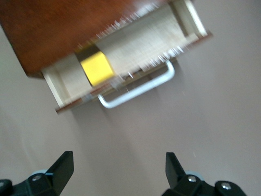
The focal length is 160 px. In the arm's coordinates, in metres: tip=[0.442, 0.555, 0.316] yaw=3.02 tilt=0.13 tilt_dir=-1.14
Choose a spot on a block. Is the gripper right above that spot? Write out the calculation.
Block: at (96, 68)
Where the gripper would land: (134, 117)
Offset right in the picture ≈ -0.067 m
Offset up in the picture ≈ 0.121 m
Picture right, in the arm's axes = (cos(yaw), sin(yaw)) = (cos(3.02), sin(3.02)) = (-0.993, 0.121)
Picture up, in the arm's axes = (-sin(yaw), cos(yaw)) = (-0.121, -0.993)
Move = offset right · picture right + offset up · picture up = -0.067 · (-0.993, 0.121) + 0.121 · (-0.121, -0.993) = (0.052, -0.128) m
New position = tip + move = (0.442, 0.555) + (0.052, -0.128) = (0.494, 0.427) m
Distance to move = √(0.052² + (-0.128)²) = 0.138 m
Lined up (within 0.02 m)? 0.138 ≥ 0.02, so no
